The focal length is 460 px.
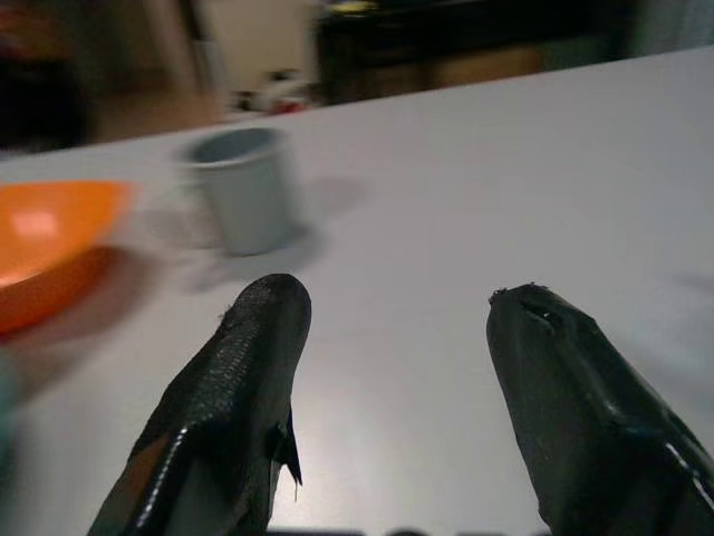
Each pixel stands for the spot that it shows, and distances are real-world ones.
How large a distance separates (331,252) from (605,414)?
297 millimetres

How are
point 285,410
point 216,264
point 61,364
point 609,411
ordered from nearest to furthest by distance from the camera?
point 609,411, point 285,410, point 61,364, point 216,264

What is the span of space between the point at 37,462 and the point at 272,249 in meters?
0.20

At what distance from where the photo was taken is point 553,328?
7.6cm

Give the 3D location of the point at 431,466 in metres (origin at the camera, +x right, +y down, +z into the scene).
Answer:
(0.031, 0.089, 0.203)

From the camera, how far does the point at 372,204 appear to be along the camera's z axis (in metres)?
0.41

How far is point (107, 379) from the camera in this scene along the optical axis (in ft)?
0.89

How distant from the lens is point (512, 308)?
91mm

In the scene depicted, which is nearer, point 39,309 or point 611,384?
point 611,384

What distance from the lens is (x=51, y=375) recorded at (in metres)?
0.28

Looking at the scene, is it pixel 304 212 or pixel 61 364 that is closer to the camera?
pixel 61 364

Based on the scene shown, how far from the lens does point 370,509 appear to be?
19.1 cm

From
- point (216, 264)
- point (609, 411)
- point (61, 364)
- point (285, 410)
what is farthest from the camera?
point (216, 264)

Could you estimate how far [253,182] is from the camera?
1.078ft

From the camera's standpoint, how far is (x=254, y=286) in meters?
0.09

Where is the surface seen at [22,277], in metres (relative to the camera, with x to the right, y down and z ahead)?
(-0.201, 0.006, 0.269)

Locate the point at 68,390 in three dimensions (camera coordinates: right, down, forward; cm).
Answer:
(-17.3, 7.3, 26.8)

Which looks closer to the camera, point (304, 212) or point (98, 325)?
point (98, 325)

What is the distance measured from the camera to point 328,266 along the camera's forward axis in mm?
338

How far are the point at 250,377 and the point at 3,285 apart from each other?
278 millimetres
